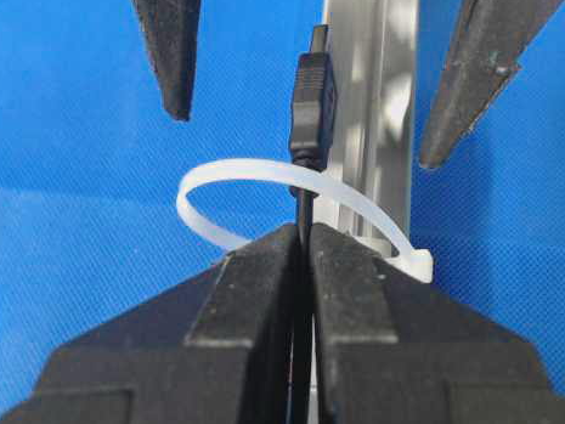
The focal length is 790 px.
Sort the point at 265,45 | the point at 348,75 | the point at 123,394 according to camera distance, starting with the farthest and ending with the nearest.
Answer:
1. the point at 265,45
2. the point at 348,75
3. the point at 123,394

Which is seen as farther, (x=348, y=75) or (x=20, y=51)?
(x=20, y=51)

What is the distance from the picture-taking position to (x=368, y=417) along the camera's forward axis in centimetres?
7.0

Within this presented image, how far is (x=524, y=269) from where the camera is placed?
23.7 cm

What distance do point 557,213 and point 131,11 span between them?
16.6 centimetres

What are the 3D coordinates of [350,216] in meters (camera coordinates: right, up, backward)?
(0.019, -0.001, -0.216)

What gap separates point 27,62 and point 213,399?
237 mm

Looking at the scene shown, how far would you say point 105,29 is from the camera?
28.8 cm

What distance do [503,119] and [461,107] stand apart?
0.145 meters

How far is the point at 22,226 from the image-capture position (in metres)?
0.252

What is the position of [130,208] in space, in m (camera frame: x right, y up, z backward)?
(-0.048, 0.001, -0.253)

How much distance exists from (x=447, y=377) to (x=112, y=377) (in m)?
0.032

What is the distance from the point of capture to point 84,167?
0.858 ft

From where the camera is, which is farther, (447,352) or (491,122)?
(491,122)

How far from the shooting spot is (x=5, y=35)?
0.949 ft

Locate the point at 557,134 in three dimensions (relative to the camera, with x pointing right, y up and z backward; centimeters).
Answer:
(9.1, 2.6, -25.9)

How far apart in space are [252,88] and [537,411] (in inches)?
8.46

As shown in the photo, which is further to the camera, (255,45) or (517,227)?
(255,45)

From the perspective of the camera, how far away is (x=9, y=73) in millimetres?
281

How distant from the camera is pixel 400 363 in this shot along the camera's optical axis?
78 mm

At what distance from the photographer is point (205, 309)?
99 mm

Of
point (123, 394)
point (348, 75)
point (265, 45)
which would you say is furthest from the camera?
point (265, 45)
